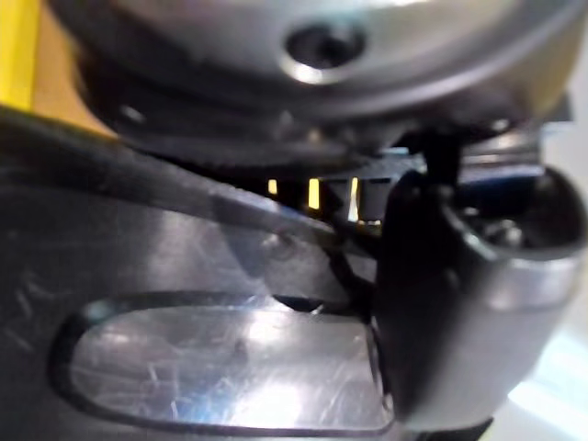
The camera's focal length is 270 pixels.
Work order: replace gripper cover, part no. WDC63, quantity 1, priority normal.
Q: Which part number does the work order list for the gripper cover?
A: The work order lists part number WDC63.
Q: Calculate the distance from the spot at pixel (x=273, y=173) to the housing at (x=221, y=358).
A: ~0.051 m
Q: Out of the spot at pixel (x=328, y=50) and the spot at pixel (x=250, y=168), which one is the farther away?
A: The spot at pixel (x=250, y=168)
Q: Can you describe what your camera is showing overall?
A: It's a close-up of dark, glossy parts, with a rounded metallic-looking piece at the top and a black upright piece with an open top on the right. At the lower left is a scratched dark surface with a rounded, outlined panel that reflects bright light. A little yellow shows in the upper left corner, and the right edge is pale and bright.
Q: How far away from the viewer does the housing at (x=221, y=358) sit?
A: ~0.074 m
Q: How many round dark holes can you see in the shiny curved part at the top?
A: I can see one round dark hole there.
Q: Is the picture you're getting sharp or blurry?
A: It's rather blurry, with soft edges across most of the view.
